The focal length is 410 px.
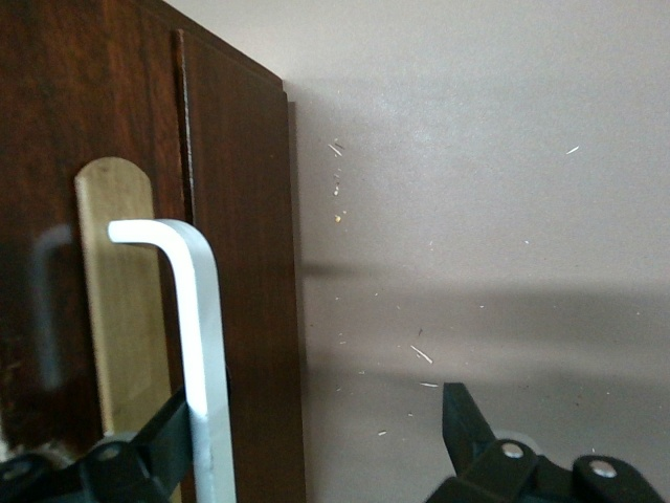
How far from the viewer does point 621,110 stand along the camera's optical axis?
21.2 centimetres

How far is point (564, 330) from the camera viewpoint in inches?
9.23

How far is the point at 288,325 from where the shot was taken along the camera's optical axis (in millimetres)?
269

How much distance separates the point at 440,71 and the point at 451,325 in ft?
0.504

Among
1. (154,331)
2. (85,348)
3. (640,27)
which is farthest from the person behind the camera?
(640,27)

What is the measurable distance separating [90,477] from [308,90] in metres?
0.236

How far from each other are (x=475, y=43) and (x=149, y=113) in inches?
7.19

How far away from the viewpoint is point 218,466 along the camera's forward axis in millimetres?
134

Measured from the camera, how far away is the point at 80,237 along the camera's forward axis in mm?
125

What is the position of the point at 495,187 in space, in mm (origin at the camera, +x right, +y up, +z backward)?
(92, 40, -237)

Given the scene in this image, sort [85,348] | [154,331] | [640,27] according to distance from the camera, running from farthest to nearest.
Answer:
[640,27], [154,331], [85,348]

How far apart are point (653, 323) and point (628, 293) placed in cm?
2.0

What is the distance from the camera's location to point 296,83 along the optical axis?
26.7 cm

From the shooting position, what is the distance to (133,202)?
14.1 centimetres

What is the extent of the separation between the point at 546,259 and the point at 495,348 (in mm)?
62

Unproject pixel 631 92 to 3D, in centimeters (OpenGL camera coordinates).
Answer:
(15.3, 8.5, -21.0)

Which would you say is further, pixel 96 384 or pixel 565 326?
pixel 565 326

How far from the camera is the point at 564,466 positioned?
244 millimetres

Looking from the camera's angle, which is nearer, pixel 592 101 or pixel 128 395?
pixel 128 395

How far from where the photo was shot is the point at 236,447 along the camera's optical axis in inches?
8.17

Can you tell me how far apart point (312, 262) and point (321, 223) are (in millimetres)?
28

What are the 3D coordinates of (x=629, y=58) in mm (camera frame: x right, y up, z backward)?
(151, 102, -208)
